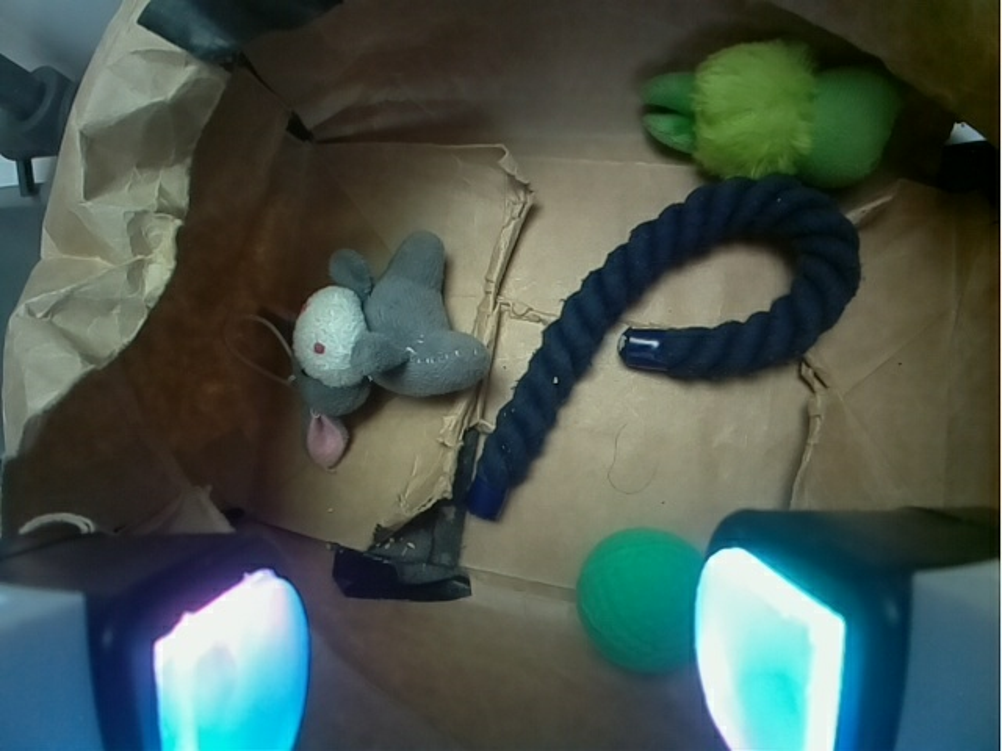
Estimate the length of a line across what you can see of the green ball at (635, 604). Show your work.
True size ≈ 3.9 cm
Opposite edges: (627, 668), (646, 530)
Size in the image = √((646 − 627)² + (668 − 530)²) = 139 px
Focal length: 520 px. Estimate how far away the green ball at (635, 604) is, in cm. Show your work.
Distance from the camera = focal length × true size / size in the image = 520 × 3.9 / 139 = 14.6 cm
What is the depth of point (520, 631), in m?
0.18
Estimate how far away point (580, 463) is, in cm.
17.8
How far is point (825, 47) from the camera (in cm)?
14.3
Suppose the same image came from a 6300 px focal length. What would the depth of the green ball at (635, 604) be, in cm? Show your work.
Distance from the camera = focal length × true size / size in the image = 6300 × 3.9 / 139 = 176.8 cm
